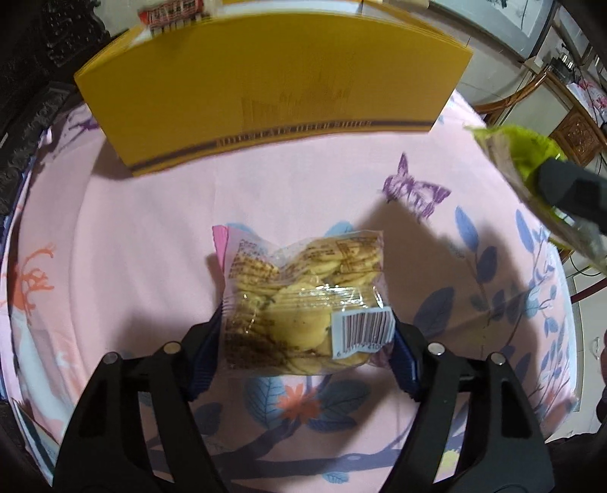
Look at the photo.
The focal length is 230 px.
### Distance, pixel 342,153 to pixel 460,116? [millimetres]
about 240 millimetres

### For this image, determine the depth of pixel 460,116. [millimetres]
about 256 millimetres

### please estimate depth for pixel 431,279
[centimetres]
about 16 centimetres

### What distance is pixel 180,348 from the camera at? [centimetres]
about 7 centimetres

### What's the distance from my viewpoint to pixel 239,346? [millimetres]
about 86 millimetres

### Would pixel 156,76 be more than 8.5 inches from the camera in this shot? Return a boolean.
false

